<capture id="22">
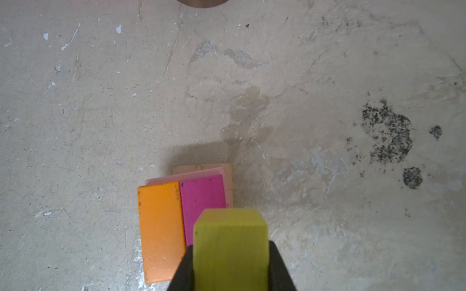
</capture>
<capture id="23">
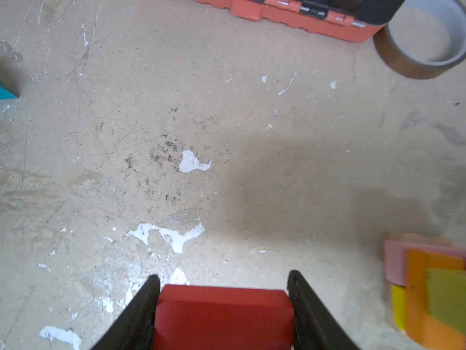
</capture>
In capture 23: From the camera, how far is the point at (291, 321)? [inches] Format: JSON {"answer_in": 3.3}
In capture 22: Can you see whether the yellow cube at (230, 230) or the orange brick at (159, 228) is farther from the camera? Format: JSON {"answer": "orange brick"}
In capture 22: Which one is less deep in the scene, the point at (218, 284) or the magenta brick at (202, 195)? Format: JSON {"answer": "point at (218, 284)"}
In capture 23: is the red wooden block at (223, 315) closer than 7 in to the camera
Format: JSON {"answer": true}
